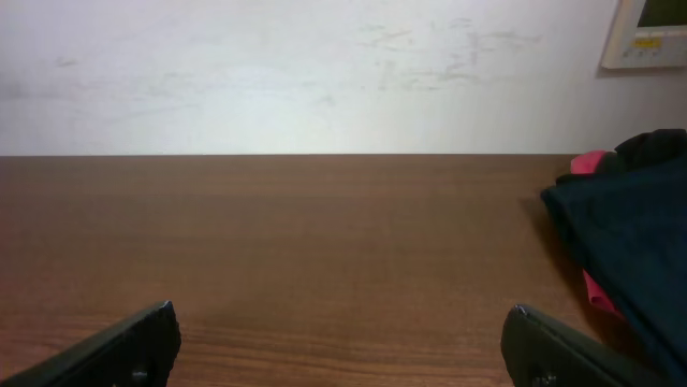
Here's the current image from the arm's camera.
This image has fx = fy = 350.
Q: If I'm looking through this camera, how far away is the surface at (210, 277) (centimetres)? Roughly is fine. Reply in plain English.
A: The camera is separated from the surface at (210, 277) by 37 cm.
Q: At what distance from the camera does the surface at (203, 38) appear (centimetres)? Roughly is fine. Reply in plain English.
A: Relative to the camera, the surface at (203, 38) sits at a depth of 56 cm.
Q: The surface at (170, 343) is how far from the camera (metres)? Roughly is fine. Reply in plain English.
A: The surface at (170, 343) appears at a camera distance of 0.09 m.
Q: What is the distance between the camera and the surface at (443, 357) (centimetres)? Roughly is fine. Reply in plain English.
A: In this image, the depth of the surface at (443, 357) is roughly 27 cm.
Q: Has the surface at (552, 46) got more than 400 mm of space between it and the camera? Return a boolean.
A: True
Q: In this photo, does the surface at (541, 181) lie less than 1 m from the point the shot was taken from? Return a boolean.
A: True
